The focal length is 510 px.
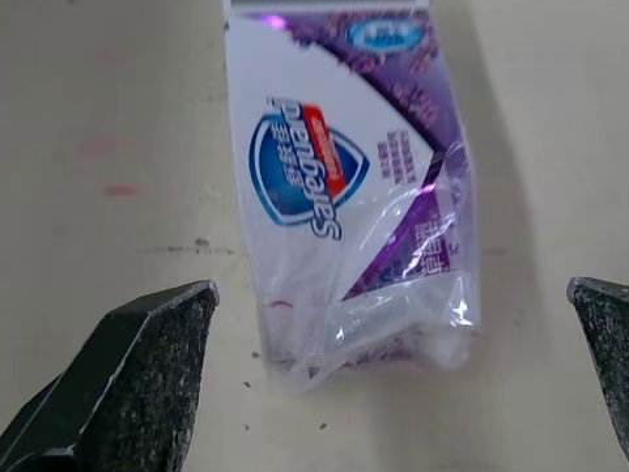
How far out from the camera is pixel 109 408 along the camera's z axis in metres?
0.06

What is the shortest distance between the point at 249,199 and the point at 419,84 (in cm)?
5.6

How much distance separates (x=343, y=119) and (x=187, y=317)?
70 millimetres

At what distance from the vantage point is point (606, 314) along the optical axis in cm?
8.8

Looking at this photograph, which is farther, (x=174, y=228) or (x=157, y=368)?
(x=174, y=228)

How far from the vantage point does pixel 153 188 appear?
0.546 feet

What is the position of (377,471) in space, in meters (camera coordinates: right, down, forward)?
(0.016, 0.062, 0.130)

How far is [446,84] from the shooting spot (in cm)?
13.9

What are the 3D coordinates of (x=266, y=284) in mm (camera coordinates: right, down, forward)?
(-12, 12, 124)

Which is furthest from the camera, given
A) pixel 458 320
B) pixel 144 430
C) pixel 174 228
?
pixel 174 228

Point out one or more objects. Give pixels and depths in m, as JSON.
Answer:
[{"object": "pack", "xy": [349, 195], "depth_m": 0.129}]

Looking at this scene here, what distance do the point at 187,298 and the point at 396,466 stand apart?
0.254 feet

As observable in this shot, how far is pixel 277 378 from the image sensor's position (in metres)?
0.13

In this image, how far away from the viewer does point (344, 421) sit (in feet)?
0.44

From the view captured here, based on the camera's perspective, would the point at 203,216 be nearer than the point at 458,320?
No

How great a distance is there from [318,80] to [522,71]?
90 millimetres

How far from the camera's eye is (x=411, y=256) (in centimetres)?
12.4

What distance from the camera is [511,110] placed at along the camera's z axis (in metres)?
0.18
